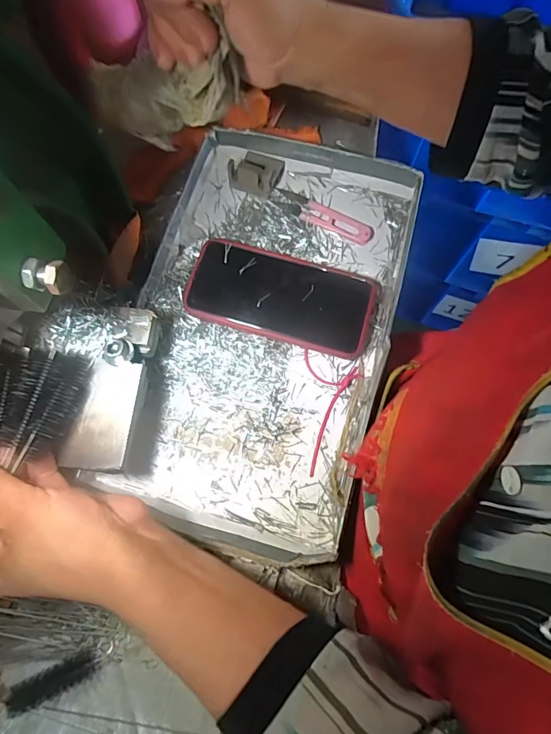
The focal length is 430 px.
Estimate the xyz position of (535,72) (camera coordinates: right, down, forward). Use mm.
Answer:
(159, -180, 264)

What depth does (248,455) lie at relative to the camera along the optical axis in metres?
0.358

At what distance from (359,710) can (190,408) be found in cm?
23.4

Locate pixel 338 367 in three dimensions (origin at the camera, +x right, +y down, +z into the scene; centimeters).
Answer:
(5.5, 0.0, 38.1)

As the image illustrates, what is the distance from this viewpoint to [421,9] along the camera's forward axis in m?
0.745

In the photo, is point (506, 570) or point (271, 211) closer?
point (506, 570)

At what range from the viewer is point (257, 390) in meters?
0.374

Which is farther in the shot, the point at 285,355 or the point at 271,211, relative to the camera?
the point at 271,211

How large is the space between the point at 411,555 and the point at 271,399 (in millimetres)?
166

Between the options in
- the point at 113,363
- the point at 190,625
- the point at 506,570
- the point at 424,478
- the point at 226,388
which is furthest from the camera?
the point at 226,388

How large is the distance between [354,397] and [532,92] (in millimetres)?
241

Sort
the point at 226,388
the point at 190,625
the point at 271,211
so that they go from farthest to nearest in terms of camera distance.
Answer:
the point at 271,211, the point at 226,388, the point at 190,625

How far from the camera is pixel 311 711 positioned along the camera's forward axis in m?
0.214

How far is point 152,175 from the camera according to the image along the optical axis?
43.2 cm

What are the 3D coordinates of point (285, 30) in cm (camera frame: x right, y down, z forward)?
(0.6, -18.6, 23.9)

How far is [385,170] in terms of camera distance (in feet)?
1.347

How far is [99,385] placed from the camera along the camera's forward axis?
1.003ft

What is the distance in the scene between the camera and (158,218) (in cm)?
42.8

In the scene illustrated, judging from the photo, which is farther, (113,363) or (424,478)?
(113,363)

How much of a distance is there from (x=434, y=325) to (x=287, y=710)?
3.232 ft

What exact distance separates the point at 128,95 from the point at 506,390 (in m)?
0.309

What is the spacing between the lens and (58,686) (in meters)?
0.298

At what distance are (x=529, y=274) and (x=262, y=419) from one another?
0.219 meters
